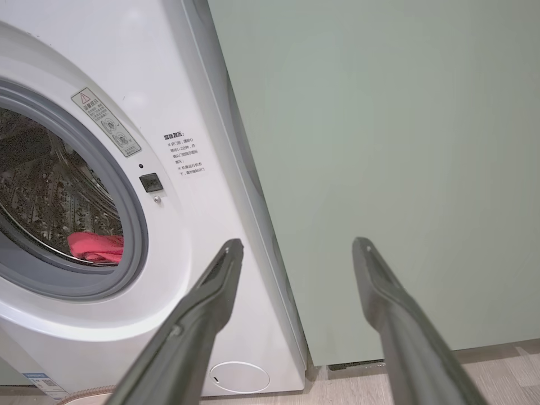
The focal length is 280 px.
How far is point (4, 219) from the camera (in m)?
0.474
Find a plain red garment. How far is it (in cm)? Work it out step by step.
Pixel: (94, 248)
Endpoints: (93, 262), (96, 234)
Span in pixels = √((96 - 93)² + (262 - 234)²) = 28 px
Physical span ≈ 5.3 cm
Distance = focal length · physical span / span in pixels = 280 · 5.3 / 28 = 53.0 cm
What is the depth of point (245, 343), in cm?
47.9
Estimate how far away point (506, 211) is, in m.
0.355
